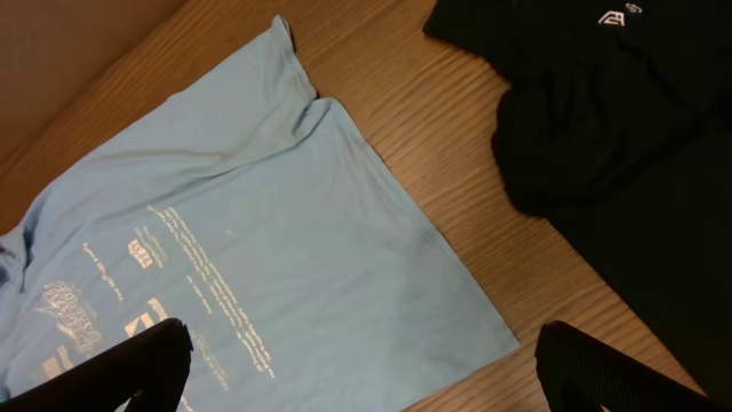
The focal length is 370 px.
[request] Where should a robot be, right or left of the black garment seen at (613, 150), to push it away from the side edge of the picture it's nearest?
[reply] right
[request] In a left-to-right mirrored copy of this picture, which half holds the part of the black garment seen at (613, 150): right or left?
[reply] left
